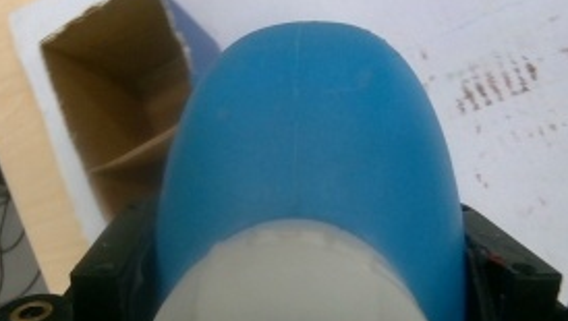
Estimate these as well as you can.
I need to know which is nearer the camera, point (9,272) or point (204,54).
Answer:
point (204,54)
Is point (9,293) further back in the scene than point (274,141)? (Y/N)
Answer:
Y
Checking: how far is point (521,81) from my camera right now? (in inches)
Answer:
17.0 inches
